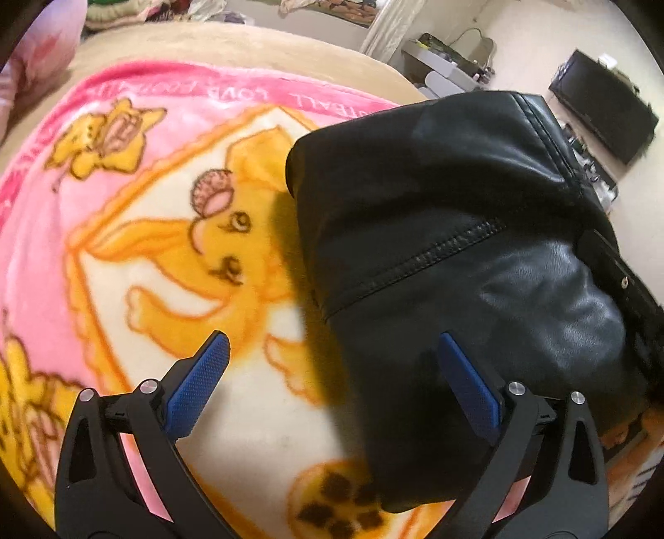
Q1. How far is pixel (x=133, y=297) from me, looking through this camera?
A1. 15.4 centimetres

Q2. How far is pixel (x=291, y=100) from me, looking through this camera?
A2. 40.4 centimetres

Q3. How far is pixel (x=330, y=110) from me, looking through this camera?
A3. 43.3 centimetres

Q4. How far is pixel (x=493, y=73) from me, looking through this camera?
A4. 141.7 centimetres

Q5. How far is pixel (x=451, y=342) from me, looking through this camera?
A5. 9.7 centimetres

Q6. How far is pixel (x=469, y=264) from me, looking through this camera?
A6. 12.6 centimetres

